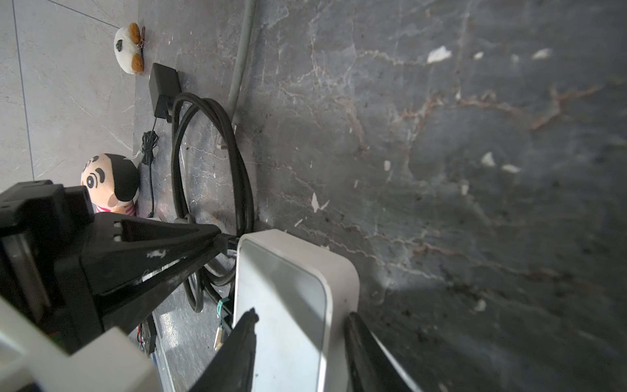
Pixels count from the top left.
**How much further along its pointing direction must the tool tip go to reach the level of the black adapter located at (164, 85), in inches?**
8.7

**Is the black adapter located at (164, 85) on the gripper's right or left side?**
left

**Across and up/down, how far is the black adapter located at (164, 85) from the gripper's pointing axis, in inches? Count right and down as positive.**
(-6.1, -3.2)

